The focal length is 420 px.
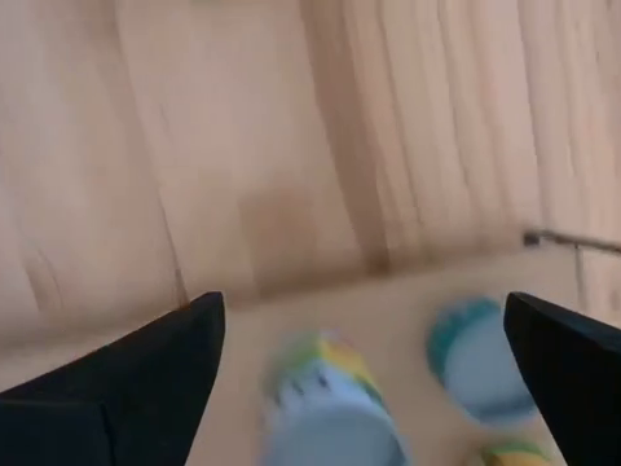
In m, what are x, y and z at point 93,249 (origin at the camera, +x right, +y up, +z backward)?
(-0.139, -0.010, -0.277)

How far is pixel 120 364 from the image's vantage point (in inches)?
2.70

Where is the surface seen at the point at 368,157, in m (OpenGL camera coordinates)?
(0.039, 0.051, -0.283)

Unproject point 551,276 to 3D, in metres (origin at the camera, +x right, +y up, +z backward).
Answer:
(0.154, -0.028, -0.258)

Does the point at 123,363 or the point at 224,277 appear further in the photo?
the point at 224,277

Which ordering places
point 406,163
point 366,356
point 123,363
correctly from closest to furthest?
point 123,363
point 366,356
point 406,163

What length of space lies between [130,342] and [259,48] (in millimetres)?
237

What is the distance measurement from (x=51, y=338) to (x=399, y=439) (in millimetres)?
233

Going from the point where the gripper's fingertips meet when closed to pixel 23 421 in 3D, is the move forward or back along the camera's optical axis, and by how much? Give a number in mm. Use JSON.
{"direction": "back", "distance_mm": 62}

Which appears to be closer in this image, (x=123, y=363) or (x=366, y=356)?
(x=123, y=363)

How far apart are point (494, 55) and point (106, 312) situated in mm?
314

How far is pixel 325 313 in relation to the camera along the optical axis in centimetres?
25.0

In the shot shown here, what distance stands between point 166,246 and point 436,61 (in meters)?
0.219

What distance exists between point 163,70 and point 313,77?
0.094 metres

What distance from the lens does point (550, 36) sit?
28.3 cm

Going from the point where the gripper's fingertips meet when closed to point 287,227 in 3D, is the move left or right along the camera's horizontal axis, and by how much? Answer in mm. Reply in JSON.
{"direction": "left", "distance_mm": 31}

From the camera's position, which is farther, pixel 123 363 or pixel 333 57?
pixel 333 57

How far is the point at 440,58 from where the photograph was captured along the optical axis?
0.916ft

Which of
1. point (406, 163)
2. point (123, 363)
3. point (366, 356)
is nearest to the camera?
point (123, 363)

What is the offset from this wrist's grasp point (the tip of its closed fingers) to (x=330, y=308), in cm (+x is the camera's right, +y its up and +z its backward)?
(-0.4, -2.6, -14.2)

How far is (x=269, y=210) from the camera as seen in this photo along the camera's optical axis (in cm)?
28.2

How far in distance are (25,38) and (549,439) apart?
0.418m

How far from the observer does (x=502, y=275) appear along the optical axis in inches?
10.06

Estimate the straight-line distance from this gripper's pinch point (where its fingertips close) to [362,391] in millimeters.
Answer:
97

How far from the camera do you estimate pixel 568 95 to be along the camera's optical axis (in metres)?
0.289

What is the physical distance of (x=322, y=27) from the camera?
0.271 metres

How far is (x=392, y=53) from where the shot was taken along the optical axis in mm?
277
